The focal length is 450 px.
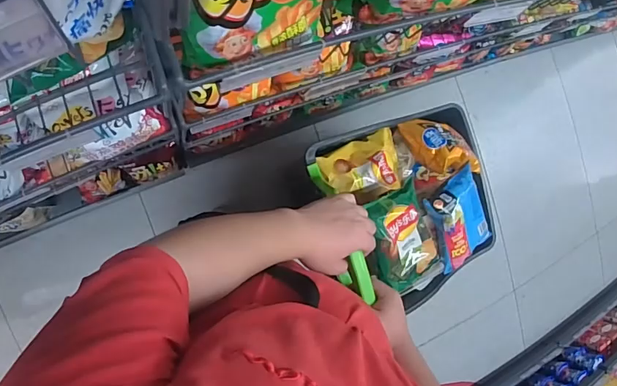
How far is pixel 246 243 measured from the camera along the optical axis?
0.460 meters

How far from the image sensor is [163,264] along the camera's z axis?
35.2 cm

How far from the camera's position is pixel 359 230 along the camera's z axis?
56.5 cm

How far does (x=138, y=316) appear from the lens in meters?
0.284

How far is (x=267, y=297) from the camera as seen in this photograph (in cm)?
43.9

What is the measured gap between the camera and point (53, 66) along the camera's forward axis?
0.379 m

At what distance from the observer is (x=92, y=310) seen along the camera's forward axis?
0.272m

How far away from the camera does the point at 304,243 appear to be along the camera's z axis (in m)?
0.514
